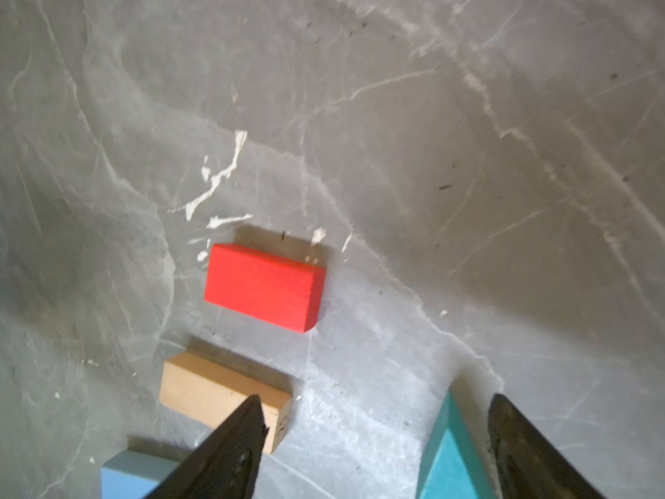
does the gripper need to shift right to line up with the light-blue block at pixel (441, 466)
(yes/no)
Yes
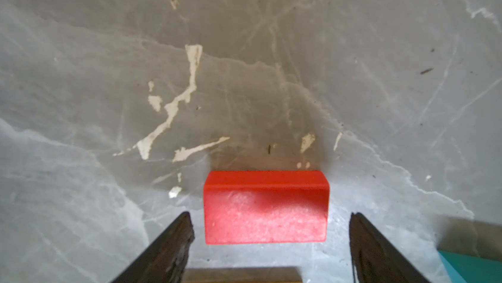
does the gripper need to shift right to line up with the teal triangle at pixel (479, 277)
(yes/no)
Yes
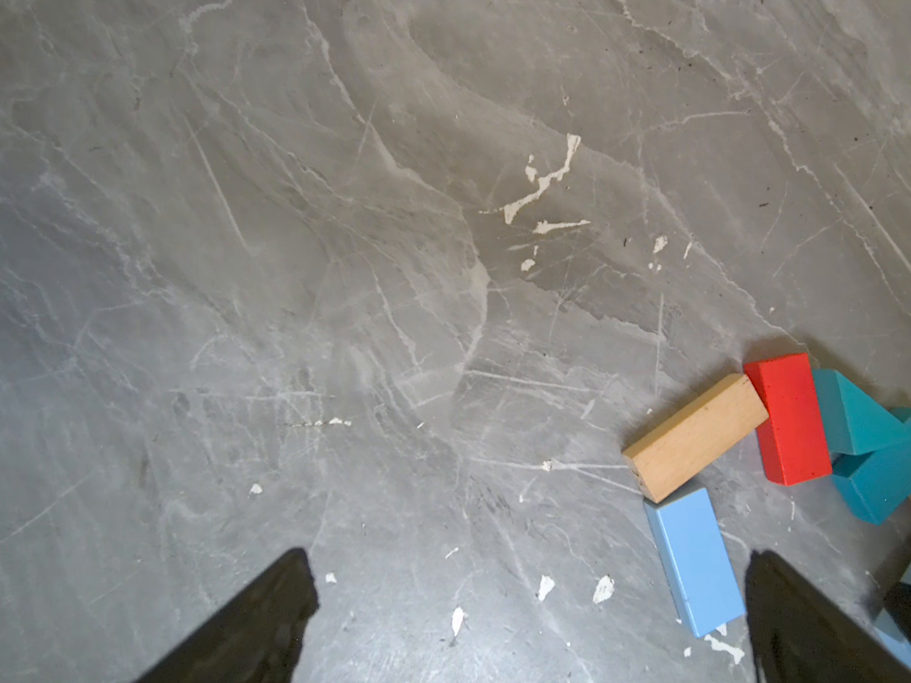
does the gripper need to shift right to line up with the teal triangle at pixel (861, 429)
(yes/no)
Yes
